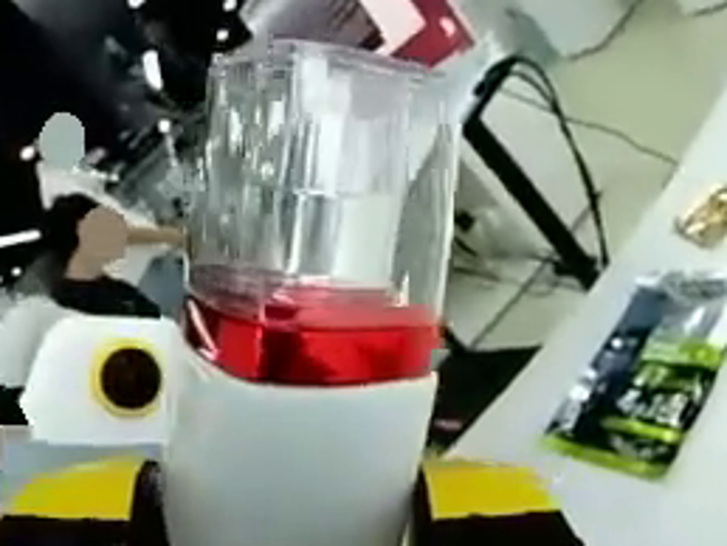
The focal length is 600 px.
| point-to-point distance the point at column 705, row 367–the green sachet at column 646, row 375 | 4.3 cm |
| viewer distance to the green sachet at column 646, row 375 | 35.6 cm |
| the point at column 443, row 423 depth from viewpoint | 167.8 cm |
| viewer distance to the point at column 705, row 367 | 32.2 cm |
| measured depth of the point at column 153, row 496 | 9.4 cm |
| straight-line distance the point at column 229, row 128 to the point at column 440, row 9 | 49.7 cm |
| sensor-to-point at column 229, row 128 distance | 7.6 cm |
